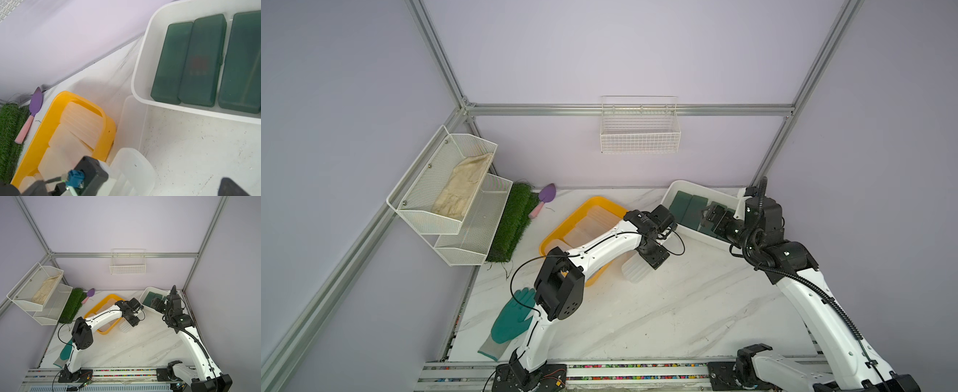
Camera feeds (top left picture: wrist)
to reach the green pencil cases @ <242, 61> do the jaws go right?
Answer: Yes.
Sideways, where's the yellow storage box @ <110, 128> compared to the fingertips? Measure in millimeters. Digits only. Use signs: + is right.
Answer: -52
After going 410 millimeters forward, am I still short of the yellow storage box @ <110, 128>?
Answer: No.
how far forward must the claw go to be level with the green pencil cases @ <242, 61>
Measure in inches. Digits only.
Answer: 10.5
